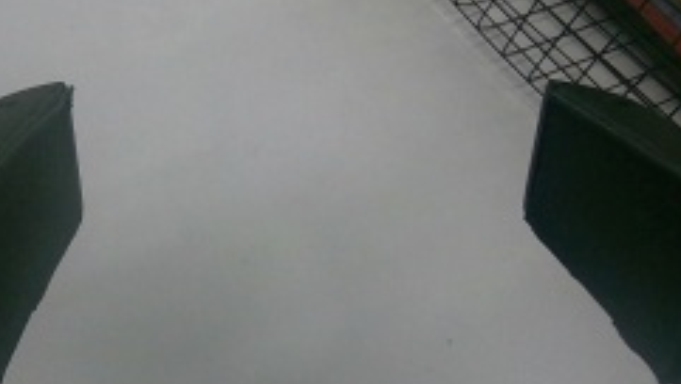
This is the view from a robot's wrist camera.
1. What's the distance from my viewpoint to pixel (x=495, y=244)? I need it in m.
0.190 m.
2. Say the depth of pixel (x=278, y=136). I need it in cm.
19.5 cm.
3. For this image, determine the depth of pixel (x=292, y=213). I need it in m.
0.182 m.
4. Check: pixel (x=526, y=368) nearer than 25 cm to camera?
Yes.
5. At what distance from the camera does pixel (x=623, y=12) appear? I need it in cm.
24.3 cm.
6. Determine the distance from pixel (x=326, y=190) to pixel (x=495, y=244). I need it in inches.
2.1 in.
